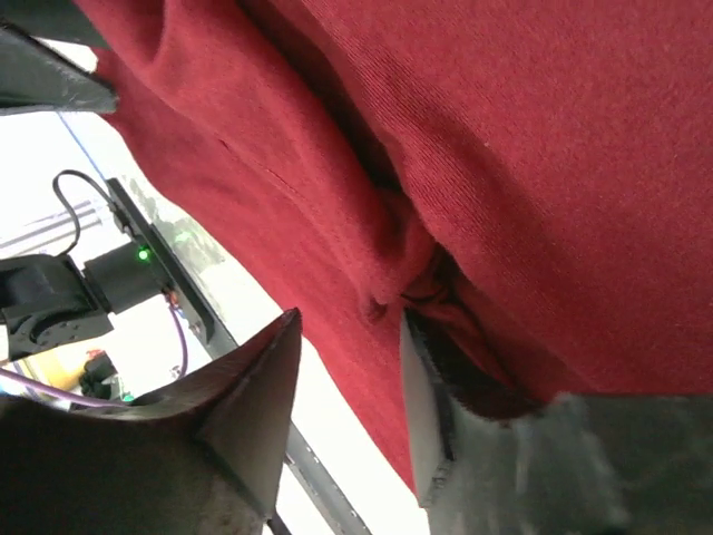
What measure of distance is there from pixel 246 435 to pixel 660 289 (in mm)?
83

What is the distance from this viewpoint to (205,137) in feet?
0.661

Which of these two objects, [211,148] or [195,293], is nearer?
[211,148]

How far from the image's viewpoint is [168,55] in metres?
0.122

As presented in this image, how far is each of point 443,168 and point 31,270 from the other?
0.427m

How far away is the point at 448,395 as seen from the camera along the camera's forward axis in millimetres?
78

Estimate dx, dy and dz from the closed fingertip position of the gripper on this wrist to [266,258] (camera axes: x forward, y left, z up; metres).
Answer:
(0.056, 0.041, 0.022)

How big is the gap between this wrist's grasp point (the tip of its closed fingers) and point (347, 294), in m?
0.018

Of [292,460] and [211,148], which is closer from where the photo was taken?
[211,148]

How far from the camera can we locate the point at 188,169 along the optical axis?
223 mm

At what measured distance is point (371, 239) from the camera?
112mm

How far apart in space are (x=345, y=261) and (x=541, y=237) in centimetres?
5.6

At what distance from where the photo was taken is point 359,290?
13.2 cm

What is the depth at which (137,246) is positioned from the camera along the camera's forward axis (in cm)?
44.0

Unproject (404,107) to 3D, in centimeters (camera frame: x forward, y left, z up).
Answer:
(10.4, -0.9, 3.7)

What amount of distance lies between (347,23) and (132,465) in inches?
4.01

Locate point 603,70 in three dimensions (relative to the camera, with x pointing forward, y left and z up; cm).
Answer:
(7.1, -3.9, 3.2)

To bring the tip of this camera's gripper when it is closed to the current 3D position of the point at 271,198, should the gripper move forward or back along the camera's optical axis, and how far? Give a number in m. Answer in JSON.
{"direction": "forward", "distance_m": 0.030}

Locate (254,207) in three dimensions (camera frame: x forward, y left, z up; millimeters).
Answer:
(195, 49, 26)

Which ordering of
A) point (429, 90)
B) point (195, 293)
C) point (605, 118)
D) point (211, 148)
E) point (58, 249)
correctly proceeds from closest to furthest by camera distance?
point (605, 118)
point (429, 90)
point (211, 148)
point (195, 293)
point (58, 249)

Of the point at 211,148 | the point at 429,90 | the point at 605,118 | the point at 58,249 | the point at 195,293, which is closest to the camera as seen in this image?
the point at 605,118

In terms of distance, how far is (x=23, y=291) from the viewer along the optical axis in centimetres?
37.2

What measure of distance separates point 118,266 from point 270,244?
30.0cm

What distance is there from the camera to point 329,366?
20.5 cm

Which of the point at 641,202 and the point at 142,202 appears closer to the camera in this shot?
the point at 641,202

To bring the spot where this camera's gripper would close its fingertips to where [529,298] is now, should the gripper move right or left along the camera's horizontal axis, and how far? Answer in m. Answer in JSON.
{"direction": "right", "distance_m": 0.042}

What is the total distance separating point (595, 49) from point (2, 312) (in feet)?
1.464
